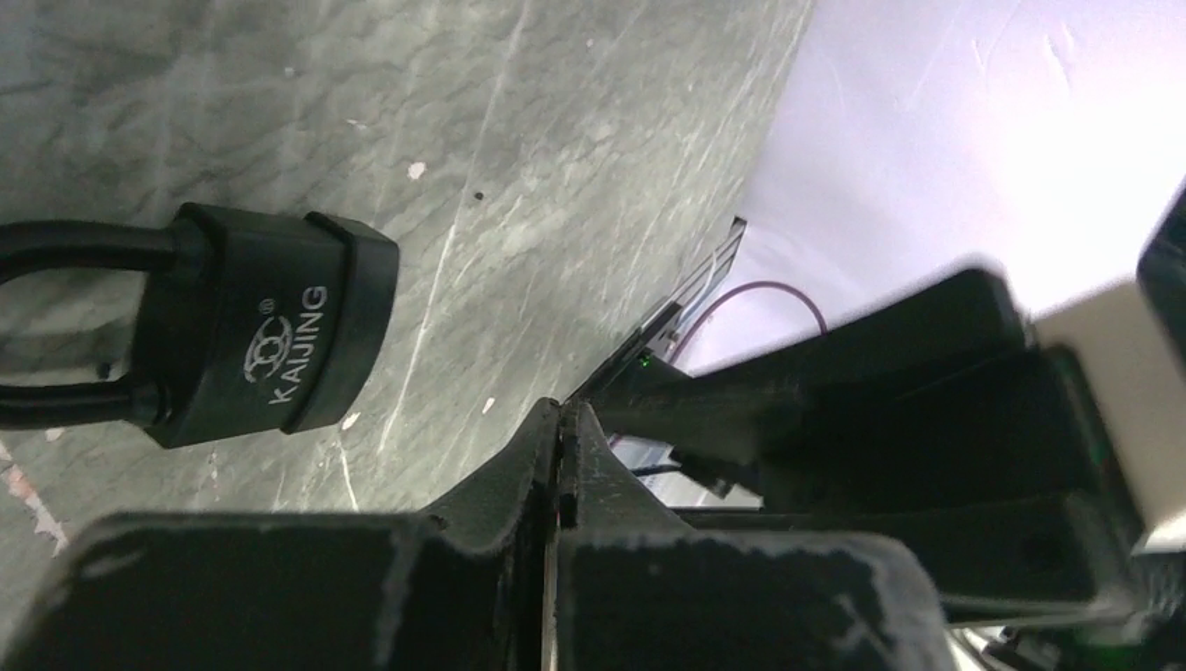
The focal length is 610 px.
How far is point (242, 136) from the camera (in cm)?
13.4
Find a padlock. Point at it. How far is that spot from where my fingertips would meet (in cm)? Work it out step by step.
Where the fingertips would meet: at (566, 410), depth ≈ 14.9 cm
Padlock: at (269, 287), depth ≈ 12.9 cm
Forward = object depth - fingertip depth = 12.9 - 14.9 = -2.0 cm
Right of the fingertips ≈ -6.3 cm
Down from the fingertips ≈ -2.9 cm
Total distance = √(forward² + right² + down²) = √((-2.0)² + (-6.3)² + (-2.9)²) = 7.2 cm
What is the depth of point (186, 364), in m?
0.12
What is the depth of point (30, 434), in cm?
12.5
